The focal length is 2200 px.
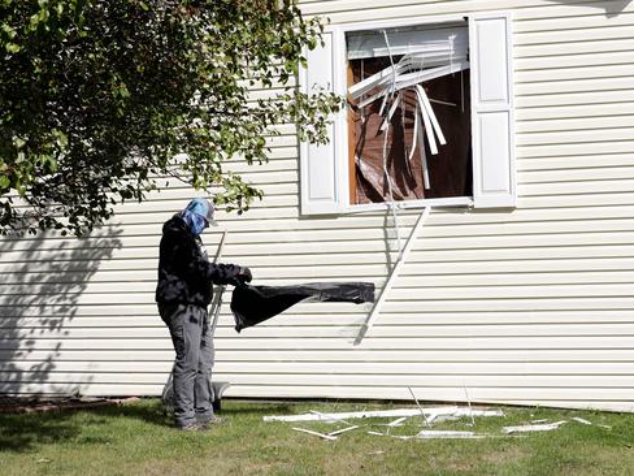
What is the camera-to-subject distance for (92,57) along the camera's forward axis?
1404 cm

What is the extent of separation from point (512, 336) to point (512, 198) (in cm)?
118

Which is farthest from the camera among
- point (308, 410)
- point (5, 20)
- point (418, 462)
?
point (308, 410)

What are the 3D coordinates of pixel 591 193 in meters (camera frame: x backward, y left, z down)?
(-18.39, -2.30, -0.37)

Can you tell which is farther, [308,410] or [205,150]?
[308,410]

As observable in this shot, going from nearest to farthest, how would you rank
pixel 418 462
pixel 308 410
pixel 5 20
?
pixel 5 20, pixel 418 462, pixel 308 410

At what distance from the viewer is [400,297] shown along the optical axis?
63.6ft

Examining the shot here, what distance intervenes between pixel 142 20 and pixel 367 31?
5671 mm

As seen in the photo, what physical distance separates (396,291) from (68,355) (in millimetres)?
3823

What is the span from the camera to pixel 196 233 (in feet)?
55.6

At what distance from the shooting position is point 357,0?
65.2 ft

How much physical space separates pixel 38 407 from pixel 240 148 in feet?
18.1

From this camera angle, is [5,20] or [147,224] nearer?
[5,20]

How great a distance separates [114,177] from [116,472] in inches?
134

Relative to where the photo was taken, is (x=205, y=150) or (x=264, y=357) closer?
(x=205, y=150)

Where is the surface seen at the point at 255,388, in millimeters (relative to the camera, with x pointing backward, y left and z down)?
(-20187, 567, 1378)

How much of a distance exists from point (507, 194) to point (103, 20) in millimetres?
5426

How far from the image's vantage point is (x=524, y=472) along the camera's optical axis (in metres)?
13.7

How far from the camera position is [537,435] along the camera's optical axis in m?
16.0

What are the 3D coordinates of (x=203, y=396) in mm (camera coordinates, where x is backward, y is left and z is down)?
(-17187, 889, 1234)

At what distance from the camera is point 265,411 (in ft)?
61.8

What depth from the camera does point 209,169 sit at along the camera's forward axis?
597 inches

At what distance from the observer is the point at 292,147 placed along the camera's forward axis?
20.2m
